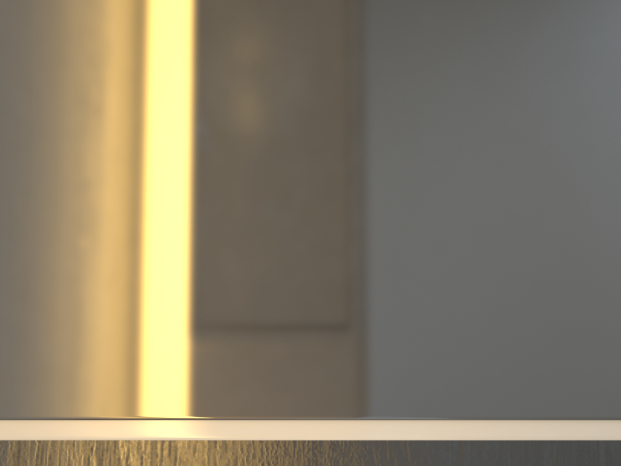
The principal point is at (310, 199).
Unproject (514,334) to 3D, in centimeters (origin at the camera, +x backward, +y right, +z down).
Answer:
(-24, 9, 6)

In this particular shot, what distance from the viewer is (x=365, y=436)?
0.24 meters

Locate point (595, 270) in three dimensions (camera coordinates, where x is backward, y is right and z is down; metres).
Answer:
(-0.24, 0.13, 0.03)

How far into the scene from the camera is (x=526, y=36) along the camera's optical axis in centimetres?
25

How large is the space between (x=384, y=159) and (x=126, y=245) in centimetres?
12

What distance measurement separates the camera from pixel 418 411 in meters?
0.24

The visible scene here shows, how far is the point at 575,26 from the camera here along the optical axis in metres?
0.25

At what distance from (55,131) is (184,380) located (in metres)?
0.13

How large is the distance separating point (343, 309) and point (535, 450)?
108 millimetres

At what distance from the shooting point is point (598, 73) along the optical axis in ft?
0.82

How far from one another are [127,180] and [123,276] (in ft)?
0.14

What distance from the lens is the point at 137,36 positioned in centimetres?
25

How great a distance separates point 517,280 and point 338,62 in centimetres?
13

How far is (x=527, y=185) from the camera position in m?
0.25

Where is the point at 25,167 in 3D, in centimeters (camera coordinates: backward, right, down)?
(-25, -13, -1)

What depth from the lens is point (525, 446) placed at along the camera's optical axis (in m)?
0.24

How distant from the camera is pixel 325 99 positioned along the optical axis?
9.8 inches
